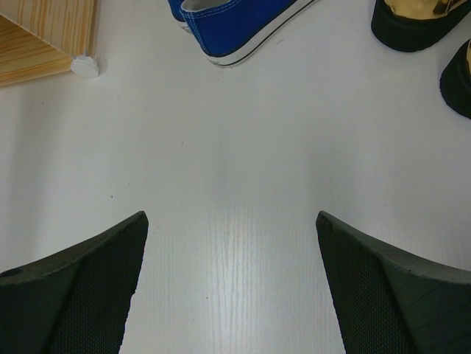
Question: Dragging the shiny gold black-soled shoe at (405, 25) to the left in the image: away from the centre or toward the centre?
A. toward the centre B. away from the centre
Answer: A

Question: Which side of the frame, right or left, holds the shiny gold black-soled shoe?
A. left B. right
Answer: B

